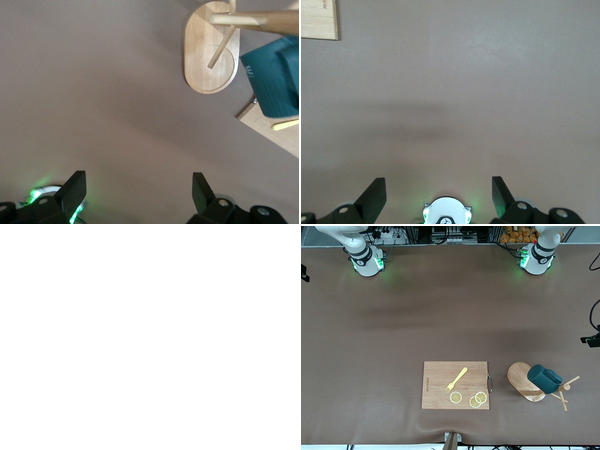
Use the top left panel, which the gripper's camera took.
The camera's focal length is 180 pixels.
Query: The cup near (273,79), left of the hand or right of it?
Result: I'm going with right.
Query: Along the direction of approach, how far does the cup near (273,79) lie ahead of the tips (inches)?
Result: That'd be 2.5 in.
